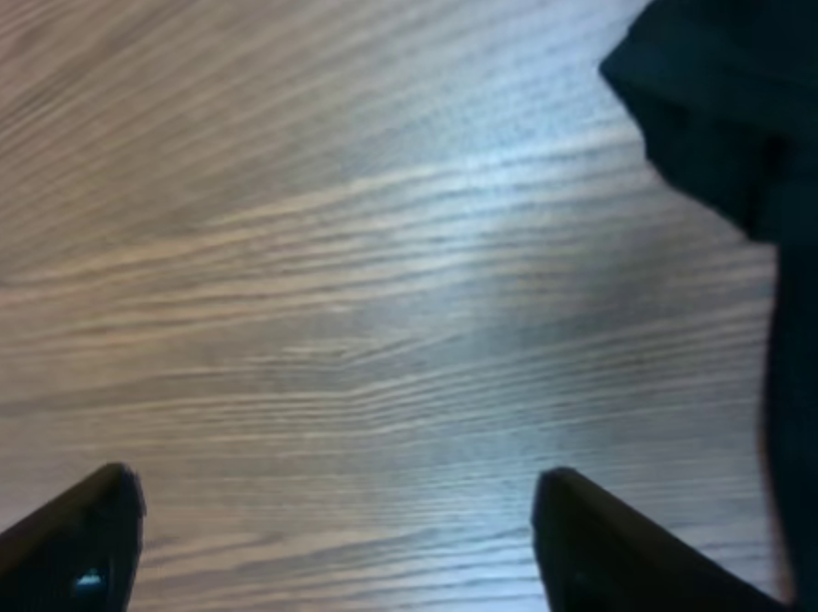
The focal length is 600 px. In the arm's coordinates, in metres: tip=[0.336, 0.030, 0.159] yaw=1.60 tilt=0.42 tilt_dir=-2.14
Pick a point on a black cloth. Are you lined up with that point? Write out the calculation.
Black cloth: at (767, 65)
Spot straight below the gripper: (473, 291)
Offset right in the picture ≈ 0.088 m
Offset up in the picture ≈ 0.082 m
Picture right, in the arm's axes = (cos(yaw), sin(yaw)) = (cos(1.60), sin(1.60)) = (-0.029, 1.000)
Picture up, in the arm's axes = (-sin(yaw), cos(yaw)) = (-1.000, -0.029)
Move = offset right × picture right + offset up × picture up = 0.088 × (-0.029, 1.000) + 0.082 × (-1.000, -0.029) = (-0.085, 0.086) m
Target = tip + move = (0.336, 0.030) + (-0.085, 0.086) = (0.251, 0.116) m
Distance to move = √((-0.085)² + 0.086²) = 0.121 m
Lined up (within 0.02 m)? 0.121 ≥ 0.02, so no
